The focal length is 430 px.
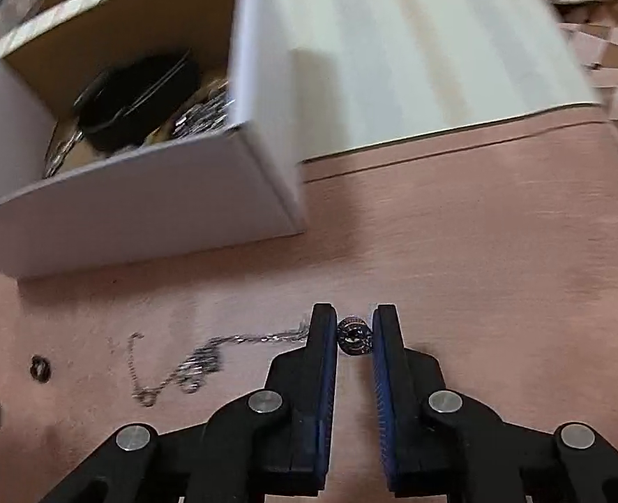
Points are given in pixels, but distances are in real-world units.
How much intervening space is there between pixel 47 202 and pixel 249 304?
3.50 inches

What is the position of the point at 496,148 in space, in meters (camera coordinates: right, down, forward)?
(0.081, -0.044, 0.170)

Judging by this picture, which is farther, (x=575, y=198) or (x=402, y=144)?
(x=402, y=144)

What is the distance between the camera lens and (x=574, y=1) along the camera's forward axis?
48.6cm

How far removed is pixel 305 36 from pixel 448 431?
22.4 cm

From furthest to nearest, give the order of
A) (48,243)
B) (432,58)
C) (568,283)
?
1. (432,58)
2. (48,243)
3. (568,283)

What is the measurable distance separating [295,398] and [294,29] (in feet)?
0.72

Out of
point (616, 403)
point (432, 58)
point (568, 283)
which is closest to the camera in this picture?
point (616, 403)

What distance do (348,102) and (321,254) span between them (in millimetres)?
79

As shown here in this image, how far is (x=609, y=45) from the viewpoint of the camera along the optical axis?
456 mm

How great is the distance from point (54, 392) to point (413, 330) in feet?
0.56

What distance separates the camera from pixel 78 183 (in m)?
0.13

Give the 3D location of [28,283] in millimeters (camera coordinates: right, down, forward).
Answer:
(-161, 22, 208)

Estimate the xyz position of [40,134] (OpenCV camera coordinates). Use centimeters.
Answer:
(-17.9, -7.1, 23.7)

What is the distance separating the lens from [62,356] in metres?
0.18

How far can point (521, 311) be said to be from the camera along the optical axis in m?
0.14

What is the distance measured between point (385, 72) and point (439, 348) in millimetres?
137

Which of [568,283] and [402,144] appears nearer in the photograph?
[568,283]

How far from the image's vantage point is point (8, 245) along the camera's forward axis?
16.7 cm

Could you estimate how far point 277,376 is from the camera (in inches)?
3.49

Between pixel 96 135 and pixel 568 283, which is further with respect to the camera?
pixel 96 135

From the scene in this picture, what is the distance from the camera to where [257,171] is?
13.4 cm

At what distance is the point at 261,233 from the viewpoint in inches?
6.87
